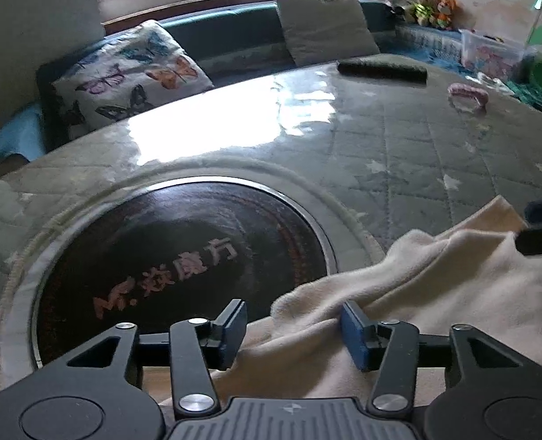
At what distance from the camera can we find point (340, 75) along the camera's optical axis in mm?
527

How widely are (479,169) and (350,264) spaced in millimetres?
190

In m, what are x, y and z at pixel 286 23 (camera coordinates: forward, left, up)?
(1.653, -0.068, 1.119)

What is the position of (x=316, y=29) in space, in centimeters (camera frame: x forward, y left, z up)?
(168.4, -24.3, 110.3)

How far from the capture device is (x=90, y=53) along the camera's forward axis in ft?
4.302

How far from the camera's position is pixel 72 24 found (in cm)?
128.7

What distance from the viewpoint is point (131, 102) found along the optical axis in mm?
1225

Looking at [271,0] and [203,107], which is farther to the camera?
[271,0]

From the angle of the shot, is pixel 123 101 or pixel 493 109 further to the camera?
pixel 123 101

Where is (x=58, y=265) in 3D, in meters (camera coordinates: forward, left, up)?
(0.241, 0.183, -0.038)

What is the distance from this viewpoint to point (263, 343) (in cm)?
16.5

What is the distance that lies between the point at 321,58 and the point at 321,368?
1.883 meters

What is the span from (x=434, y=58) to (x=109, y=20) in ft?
6.995

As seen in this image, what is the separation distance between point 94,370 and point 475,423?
86 millimetres

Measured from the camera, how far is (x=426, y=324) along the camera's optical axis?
0.513 ft

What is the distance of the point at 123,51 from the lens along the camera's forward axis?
1272 millimetres

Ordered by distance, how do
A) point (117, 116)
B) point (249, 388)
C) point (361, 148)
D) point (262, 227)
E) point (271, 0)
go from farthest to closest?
point (271, 0), point (117, 116), point (361, 148), point (262, 227), point (249, 388)

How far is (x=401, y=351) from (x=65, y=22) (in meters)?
1.946

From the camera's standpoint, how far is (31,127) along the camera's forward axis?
105.9 cm

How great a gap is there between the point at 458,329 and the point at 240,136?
321 millimetres

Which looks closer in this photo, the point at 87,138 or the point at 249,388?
the point at 249,388

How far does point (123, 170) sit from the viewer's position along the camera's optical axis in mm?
343

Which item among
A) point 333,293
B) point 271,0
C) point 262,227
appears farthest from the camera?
point 271,0
